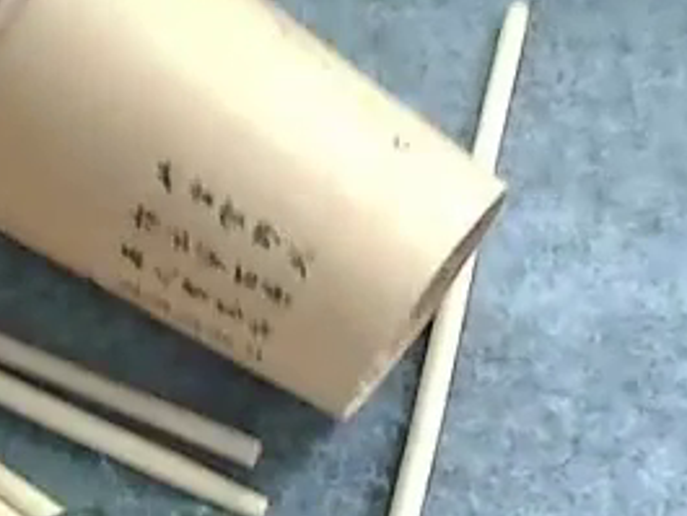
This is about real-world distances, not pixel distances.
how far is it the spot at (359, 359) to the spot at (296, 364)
12 millimetres.

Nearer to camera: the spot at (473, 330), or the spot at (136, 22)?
The spot at (136, 22).

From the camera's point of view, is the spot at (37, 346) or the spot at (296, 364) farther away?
The spot at (37, 346).

